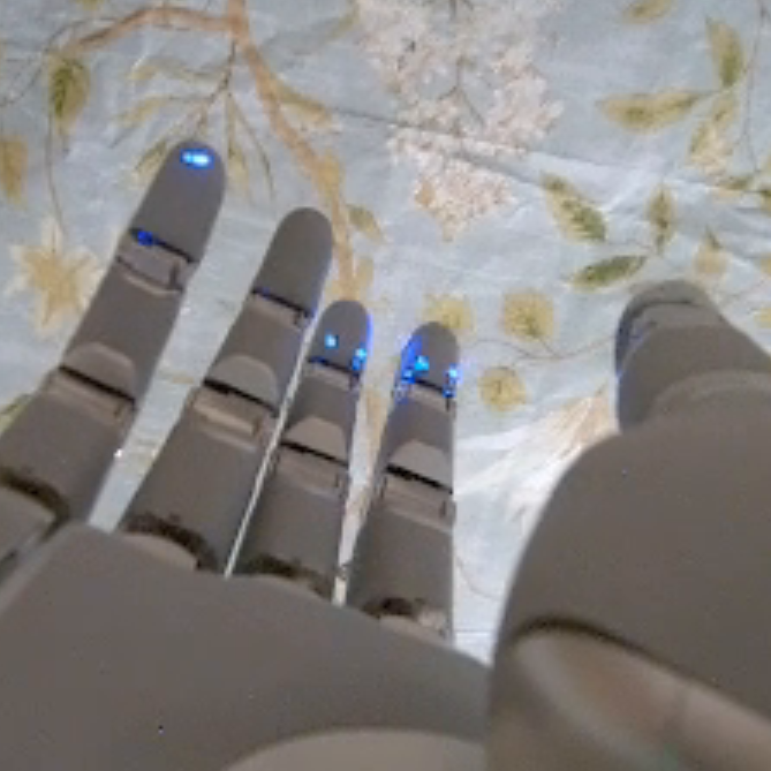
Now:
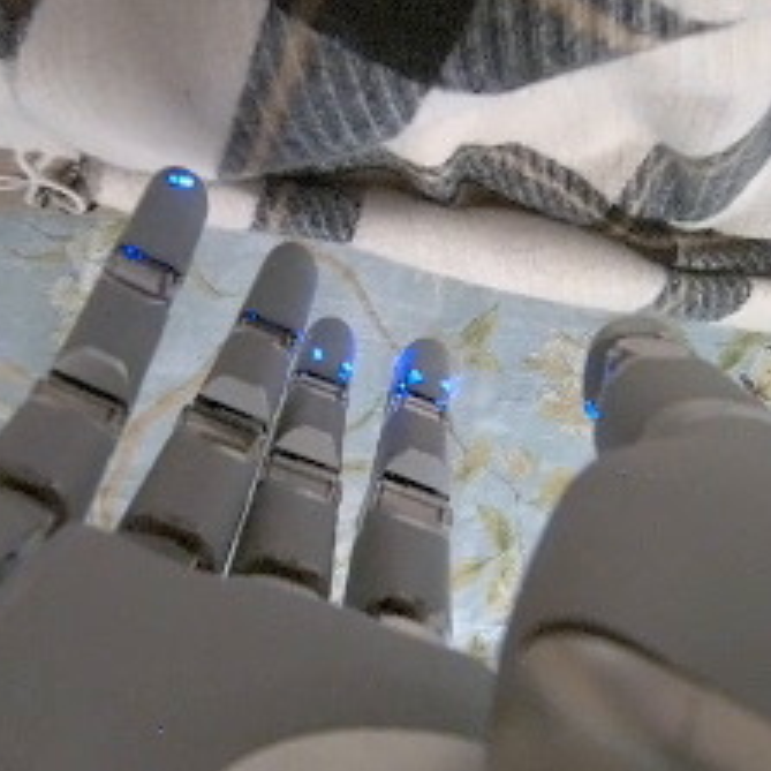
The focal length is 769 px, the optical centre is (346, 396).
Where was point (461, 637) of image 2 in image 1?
[647, 191]
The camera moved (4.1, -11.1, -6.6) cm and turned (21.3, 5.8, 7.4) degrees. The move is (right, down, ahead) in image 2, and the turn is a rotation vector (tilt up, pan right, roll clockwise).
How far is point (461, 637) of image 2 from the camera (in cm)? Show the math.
In image 1: (647, 191)
Lens distortion: small, but non-square pixels can throw off triangulation
Depth ≈ 53.0 cm
